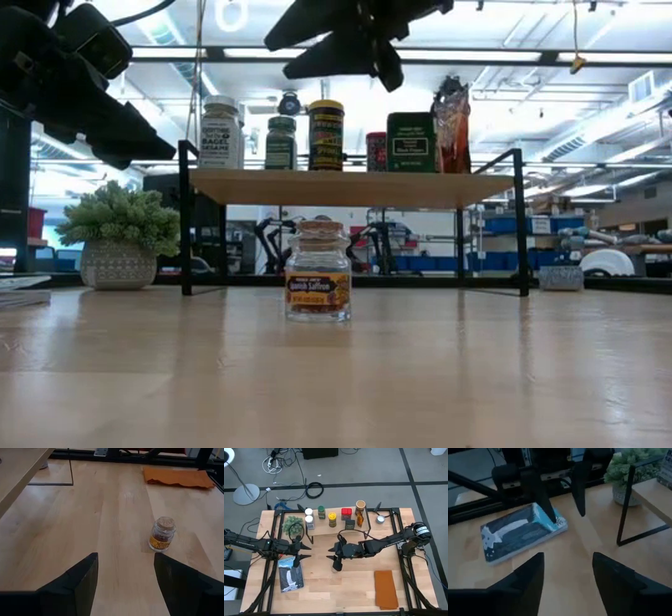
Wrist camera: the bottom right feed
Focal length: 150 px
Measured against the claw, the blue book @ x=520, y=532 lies left.
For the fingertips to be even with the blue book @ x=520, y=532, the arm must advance 27.8 centimeters.
